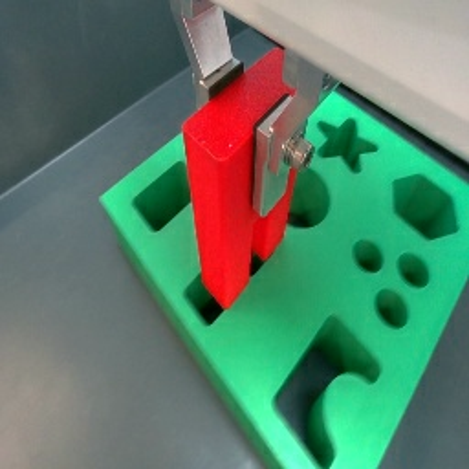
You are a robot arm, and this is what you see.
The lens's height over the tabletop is 0.224 m.
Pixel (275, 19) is 0.185 m above the tabletop.
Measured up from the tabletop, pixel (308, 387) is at 0.000 m.
